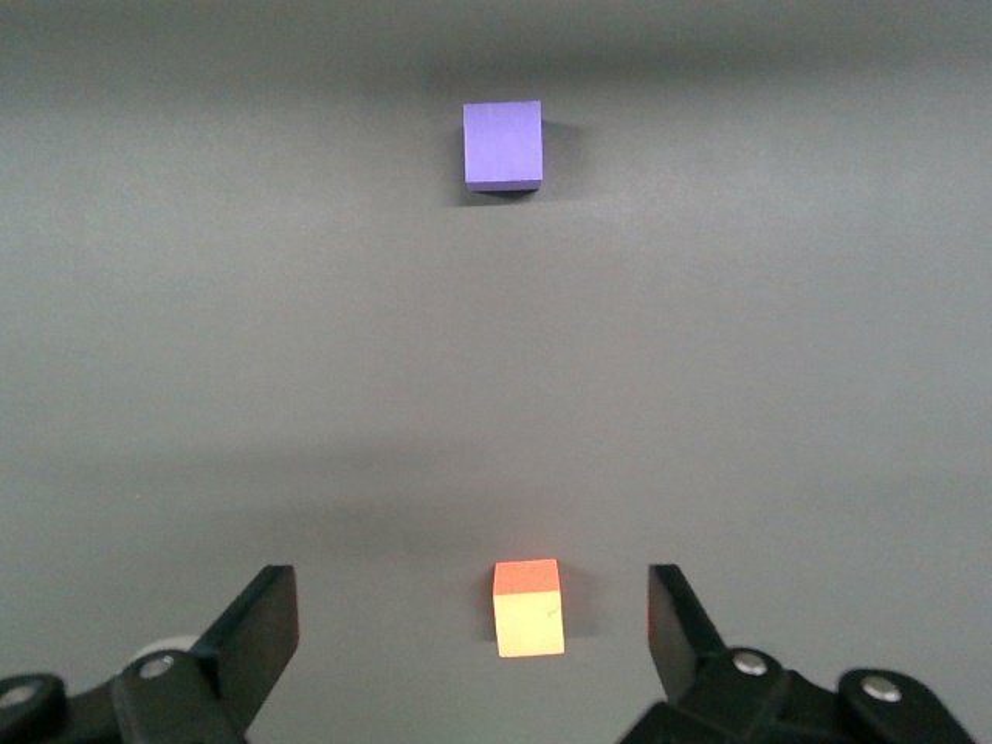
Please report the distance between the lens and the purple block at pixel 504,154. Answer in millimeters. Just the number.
475
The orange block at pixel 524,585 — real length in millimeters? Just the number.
81
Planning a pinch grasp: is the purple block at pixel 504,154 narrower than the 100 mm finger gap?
yes
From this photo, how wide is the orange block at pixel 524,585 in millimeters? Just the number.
58
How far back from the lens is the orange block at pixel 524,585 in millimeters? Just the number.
544
